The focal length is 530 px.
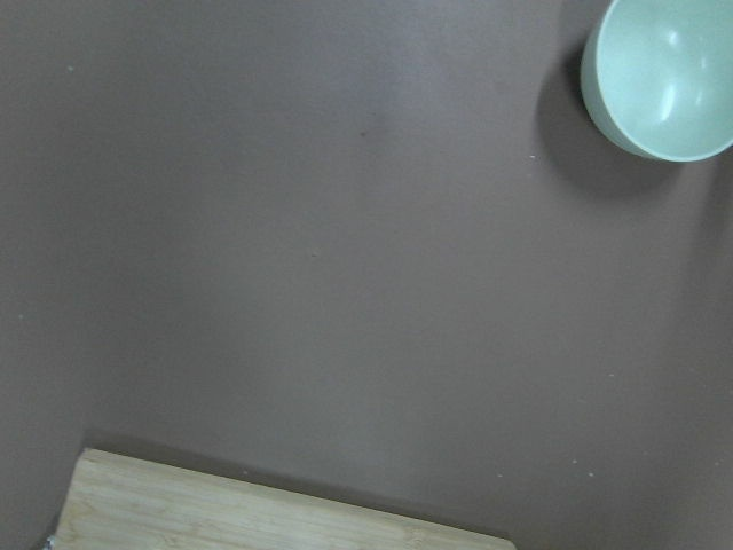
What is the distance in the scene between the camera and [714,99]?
398mm

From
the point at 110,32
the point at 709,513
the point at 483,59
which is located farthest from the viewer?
the point at 709,513

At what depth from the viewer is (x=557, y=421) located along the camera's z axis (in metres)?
0.425

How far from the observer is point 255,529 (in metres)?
0.375

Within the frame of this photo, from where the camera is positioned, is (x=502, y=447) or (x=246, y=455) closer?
(x=246, y=455)

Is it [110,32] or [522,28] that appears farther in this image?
[522,28]

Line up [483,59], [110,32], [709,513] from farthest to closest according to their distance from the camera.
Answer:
[709,513]
[483,59]
[110,32]

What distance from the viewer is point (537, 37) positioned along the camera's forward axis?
40.4 centimetres

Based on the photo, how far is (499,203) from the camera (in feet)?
1.333

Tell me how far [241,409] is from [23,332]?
0.155 meters

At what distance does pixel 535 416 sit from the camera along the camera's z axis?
422mm

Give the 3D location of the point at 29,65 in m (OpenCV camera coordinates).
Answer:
(-0.224, -0.137, 0.348)

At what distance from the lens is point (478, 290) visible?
0.408 metres

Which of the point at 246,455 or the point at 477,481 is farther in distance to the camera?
the point at 477,481

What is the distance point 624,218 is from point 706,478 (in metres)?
0.237

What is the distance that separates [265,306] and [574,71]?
29.7 cm

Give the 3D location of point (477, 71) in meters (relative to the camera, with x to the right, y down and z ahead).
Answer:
(0.082, -0.151, 0.397)

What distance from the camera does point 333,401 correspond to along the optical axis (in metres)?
0.395

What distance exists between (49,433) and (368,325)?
233 mm

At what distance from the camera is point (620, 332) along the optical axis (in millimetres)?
430

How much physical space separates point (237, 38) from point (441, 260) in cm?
21.5

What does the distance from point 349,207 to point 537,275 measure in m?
0.157

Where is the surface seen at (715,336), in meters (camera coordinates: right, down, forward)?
(0.292, 0.053, 0.444)
